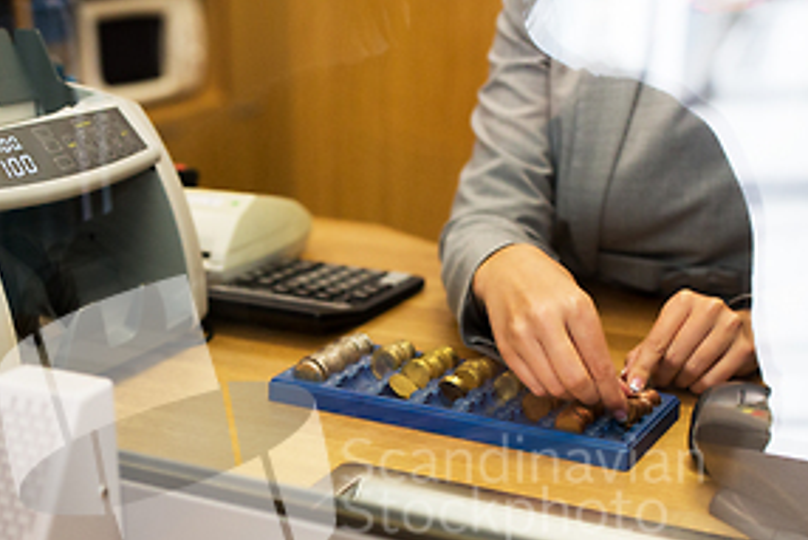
- depth reading for the calculator: 109.1 cm
- sensor-to-surface at (x=227, y=445) distance: 92.2 cm
- closer to viewer the surface at (x=490, y=35) vs the digital display on counting machine: the surface at (x=490, y=35)
- the surface at (x=450, y=35) → the blue coin tray at (x=476, y=417) length: 22.9 cm
- sensor-to-blue coin tray distance: 93.4 cm
- estimated depth of the surface at (x=450, y=35): 89.0 cm
- the surface at (x=473, y=267) depth value: 98.3 cm
